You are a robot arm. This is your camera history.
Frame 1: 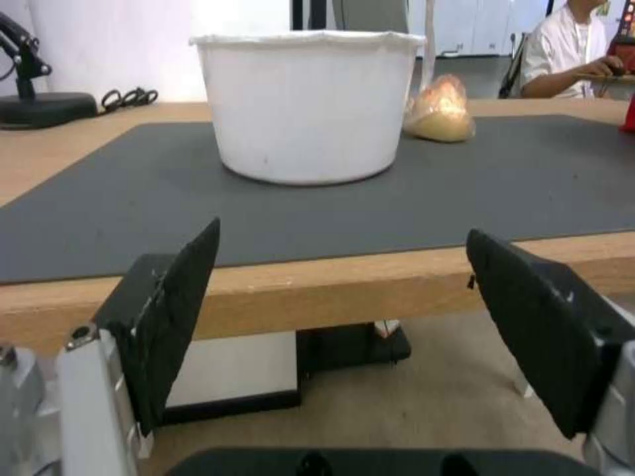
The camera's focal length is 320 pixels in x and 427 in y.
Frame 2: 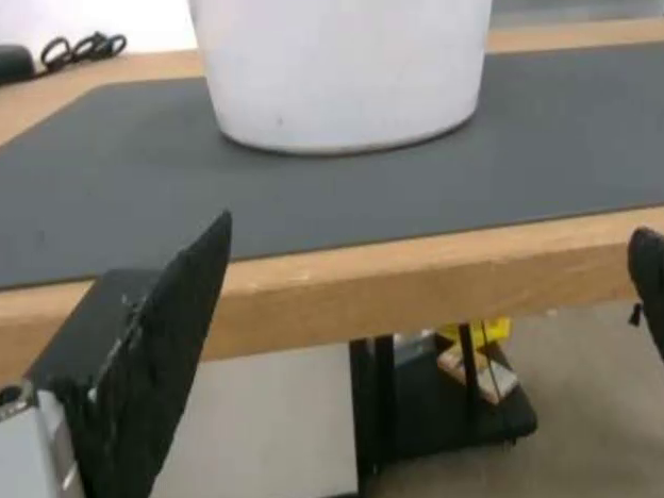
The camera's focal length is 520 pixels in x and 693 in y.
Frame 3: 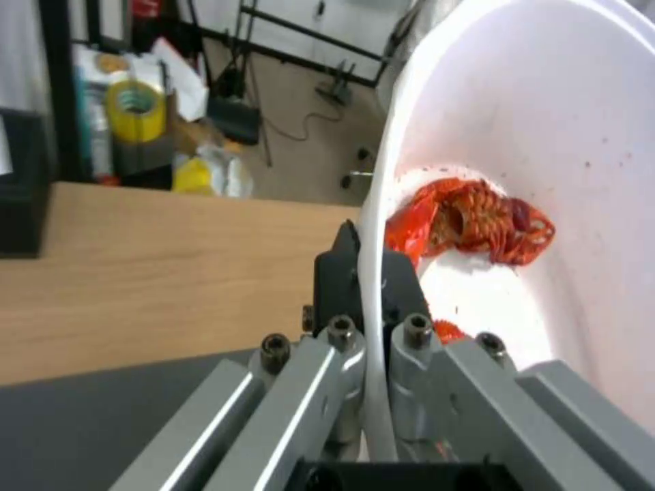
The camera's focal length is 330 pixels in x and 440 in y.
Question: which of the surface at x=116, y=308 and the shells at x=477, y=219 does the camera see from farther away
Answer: surface at x=116, y=308

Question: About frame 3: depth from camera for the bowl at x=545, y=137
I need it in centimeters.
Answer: 20.4

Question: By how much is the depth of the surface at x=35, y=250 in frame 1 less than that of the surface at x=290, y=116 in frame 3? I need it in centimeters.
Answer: 219.3

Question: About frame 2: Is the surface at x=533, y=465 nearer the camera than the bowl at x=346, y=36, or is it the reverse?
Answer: bowl at x=346, y=36

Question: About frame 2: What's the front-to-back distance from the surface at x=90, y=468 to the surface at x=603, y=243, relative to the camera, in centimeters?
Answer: 14.5

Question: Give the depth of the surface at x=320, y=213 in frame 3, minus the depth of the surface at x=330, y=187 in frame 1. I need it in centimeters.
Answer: 43.6

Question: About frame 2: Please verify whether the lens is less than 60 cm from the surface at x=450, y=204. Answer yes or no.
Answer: yes

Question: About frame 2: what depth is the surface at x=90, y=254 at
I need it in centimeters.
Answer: 25.2

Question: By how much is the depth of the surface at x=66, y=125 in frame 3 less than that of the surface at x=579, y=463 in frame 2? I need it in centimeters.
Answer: 56.3

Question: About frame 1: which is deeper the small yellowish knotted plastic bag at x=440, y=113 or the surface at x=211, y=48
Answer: small yellowish knotted plastic bag at x=440, y=113

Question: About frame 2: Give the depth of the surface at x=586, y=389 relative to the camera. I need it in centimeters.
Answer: 134.6

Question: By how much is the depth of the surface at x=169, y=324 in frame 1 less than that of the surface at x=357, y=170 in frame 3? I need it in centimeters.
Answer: 230.8

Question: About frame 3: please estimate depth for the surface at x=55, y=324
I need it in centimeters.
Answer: 41.4

